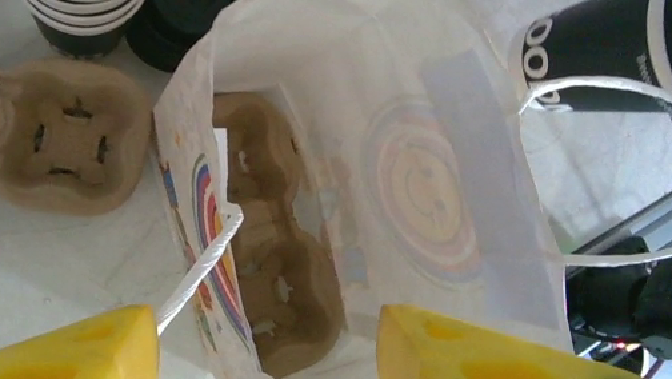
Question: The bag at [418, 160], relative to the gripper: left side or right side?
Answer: Should be right.

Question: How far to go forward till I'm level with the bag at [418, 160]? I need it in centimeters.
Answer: 19.4 cm along the approach axis.

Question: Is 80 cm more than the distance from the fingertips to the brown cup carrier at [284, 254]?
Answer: Yes.

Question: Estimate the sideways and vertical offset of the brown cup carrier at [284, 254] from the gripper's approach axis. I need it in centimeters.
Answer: The gripper should go 1.7 cm to the right and 19.9 cm down.

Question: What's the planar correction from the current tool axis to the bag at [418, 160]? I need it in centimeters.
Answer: The sideways and vertical offset from the gripper's axis to the bag at [418, 160] is 8.8 cm to the right and 7.2 cm down.

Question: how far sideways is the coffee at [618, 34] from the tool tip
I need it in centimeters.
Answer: That's 19.2 cm to the right.

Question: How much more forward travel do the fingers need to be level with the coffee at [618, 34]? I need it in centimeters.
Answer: Around 20.7 cm to go.

